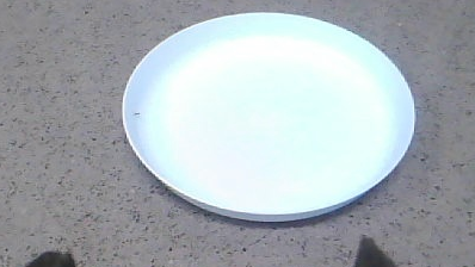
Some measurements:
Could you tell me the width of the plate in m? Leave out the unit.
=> 0.180
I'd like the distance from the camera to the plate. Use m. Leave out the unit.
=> 0.390
